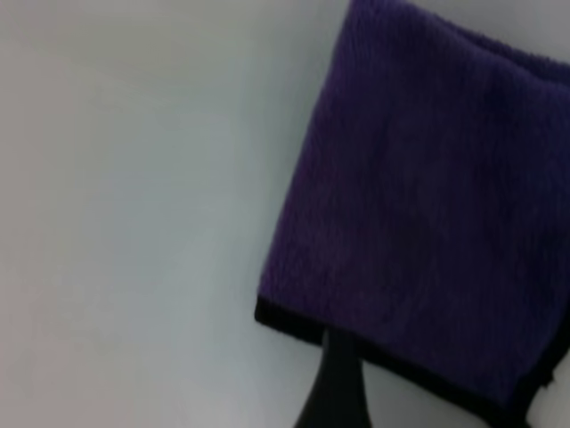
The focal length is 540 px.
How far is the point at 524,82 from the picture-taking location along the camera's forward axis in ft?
0.632

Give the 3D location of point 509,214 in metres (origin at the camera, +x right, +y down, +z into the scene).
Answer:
(0.082, -0.001, 0.196)

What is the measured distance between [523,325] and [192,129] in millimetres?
142

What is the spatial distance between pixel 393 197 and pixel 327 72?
53 millimetres

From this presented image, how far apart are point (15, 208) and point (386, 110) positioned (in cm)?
14.2

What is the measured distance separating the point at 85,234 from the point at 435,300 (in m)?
0.133

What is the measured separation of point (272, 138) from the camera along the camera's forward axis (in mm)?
207

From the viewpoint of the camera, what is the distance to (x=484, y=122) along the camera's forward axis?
194mm

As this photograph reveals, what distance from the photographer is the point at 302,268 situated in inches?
7.66

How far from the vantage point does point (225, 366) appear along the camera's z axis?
0.700 ft

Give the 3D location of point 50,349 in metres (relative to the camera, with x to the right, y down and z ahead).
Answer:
(-0.089, 0.051, 0.211)

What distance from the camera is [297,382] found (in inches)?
8.45

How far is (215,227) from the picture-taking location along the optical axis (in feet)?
0.685

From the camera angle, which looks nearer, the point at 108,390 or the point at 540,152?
the point at 540,152

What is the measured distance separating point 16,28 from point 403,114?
0.145m

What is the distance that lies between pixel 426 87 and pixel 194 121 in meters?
0.086

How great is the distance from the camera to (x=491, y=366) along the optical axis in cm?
20.4

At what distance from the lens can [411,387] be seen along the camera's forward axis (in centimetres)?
21.5

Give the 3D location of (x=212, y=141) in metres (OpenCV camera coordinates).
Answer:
(-0.026, -0.029, 0.206)
